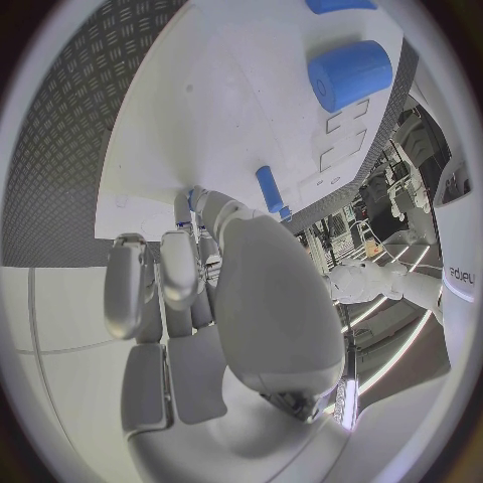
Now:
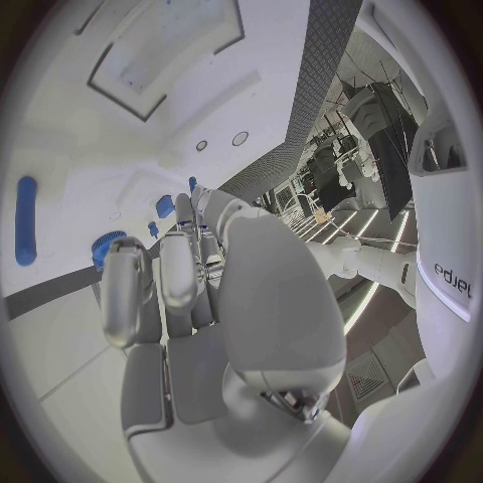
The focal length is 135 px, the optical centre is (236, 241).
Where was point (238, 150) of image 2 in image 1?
[329, 185]
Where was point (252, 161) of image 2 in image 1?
[331, 192]
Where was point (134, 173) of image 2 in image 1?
[286, 188]
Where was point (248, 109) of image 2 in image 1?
[343, 165]
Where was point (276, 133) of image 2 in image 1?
[350, 175]
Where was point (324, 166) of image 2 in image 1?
[377, 194]
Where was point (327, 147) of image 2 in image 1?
[380, 174]
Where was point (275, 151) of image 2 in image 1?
[345, 185]
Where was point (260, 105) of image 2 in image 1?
[348, 162]
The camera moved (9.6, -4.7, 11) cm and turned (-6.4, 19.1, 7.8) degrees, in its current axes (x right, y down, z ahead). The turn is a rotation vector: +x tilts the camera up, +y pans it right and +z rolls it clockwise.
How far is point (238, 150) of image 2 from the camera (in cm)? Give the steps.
Match in image 1: (329, 185)
Lens distortion: too large to triangulate
Estimated depth ~ 17.9 cm
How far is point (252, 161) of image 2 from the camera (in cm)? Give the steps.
Match in image 1: (331, 192)
Lens distortion: too large to triangulate
Estimated depth ~ 24.1 cm
